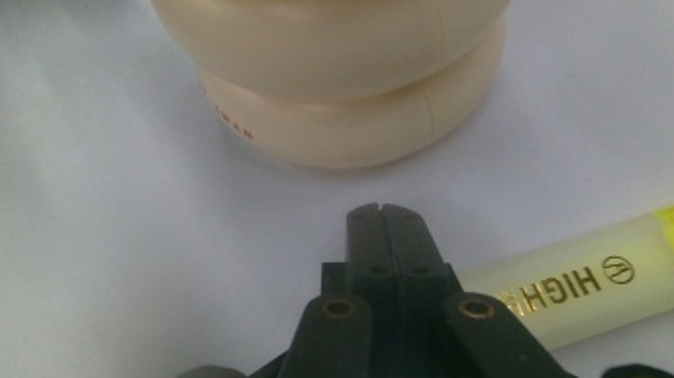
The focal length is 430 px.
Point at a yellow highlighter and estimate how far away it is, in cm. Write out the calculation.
Position in the image: (604, 277)
Endpoints: (607, 227), (637, 321)
Span in the image = sqrt((637 - 607)^2 + (321 - 227)^2) = 99 px
True span: about 2.4 cm
Depth = focal length * true span / span in the image = 430 * 2.4 / 99 = 10.4 cm
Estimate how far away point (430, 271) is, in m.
0.07
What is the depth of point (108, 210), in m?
0.15
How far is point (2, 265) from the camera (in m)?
0.14
